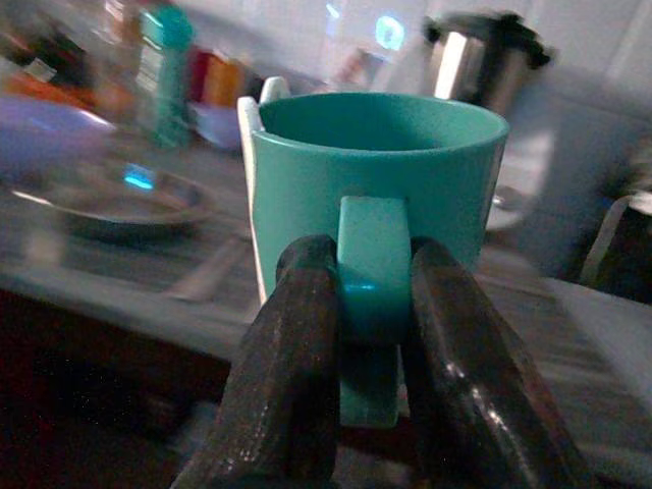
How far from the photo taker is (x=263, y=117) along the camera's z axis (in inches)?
5.90

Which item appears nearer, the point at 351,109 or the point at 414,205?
the point at 414,205

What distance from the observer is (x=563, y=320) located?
1.407 ft

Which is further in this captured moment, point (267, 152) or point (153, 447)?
point (153, 447)

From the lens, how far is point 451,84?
2.079ft

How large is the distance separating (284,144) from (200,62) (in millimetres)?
836

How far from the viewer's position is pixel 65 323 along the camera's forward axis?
0.947 ft

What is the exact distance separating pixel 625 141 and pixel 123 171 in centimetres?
94.1

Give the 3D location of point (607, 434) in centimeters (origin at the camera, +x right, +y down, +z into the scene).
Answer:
(18.8, 13.1, 27.6)

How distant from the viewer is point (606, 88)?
831 millimetres

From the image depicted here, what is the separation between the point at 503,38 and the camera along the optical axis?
59.5 centimetres

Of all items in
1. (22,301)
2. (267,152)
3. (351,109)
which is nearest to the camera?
(267,152)

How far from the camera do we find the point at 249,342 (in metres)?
0.063

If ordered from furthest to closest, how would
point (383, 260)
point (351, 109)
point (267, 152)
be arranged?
point (351, 109), point (267, 152), point (383, 260)

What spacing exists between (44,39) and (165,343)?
81.2 centimetres

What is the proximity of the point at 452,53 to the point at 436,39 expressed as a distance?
54 millimetres

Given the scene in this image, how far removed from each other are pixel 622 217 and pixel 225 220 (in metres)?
0.624

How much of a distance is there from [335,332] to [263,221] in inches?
2.45

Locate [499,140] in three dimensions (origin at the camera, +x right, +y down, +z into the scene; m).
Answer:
(0.046, -0.026, 0.110)

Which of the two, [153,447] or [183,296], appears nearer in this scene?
[183,296]

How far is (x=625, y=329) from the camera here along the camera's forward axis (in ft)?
1.511

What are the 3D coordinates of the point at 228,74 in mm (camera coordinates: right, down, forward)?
(-194, -327, 828)

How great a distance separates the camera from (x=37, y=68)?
78.8 cm
